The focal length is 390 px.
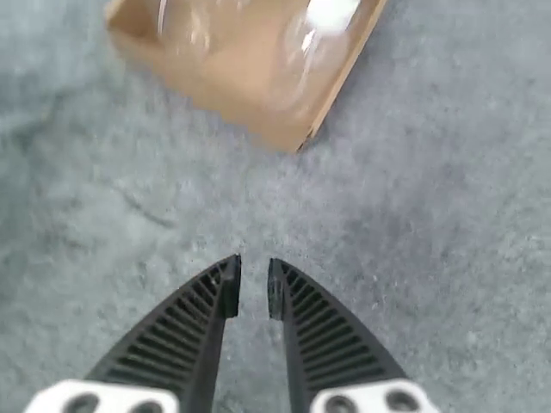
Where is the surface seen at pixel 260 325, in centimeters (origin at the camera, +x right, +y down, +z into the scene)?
(-1.6, 8.6, 28.2)

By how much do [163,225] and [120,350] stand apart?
20.8cm

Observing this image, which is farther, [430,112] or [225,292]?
[430,112]

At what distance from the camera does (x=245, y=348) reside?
0.28 m

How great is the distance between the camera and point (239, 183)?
0.991 feet

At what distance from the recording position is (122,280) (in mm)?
277

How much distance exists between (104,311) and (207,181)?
0.12m

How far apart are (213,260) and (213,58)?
0.17m

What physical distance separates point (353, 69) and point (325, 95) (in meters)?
0.04

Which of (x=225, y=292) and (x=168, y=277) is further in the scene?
(x=168, y=277)

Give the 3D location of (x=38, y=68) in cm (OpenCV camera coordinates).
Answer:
(-18.9, -10.7, 30.0)

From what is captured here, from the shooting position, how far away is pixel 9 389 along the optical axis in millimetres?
255

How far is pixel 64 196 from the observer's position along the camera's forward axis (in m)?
0.28

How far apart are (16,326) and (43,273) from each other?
0.04 meters

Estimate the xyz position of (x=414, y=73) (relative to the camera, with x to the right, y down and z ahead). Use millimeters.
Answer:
(114, -116, 338)

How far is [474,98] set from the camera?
0.34 metres

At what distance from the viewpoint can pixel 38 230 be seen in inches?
10.82

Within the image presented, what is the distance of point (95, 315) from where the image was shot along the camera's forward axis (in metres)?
0.27

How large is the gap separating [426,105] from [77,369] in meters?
0.33

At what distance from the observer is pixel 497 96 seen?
0.34 m
